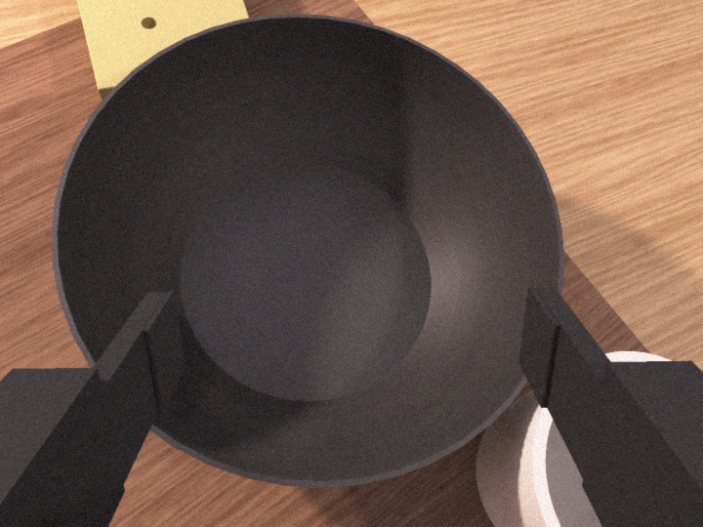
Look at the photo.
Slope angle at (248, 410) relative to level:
50 deg
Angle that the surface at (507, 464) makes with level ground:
84 deg
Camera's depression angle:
68 deg
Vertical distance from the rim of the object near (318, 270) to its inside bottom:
2.4 inches
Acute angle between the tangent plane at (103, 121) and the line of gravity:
3 deg
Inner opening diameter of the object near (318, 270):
6.8 inches
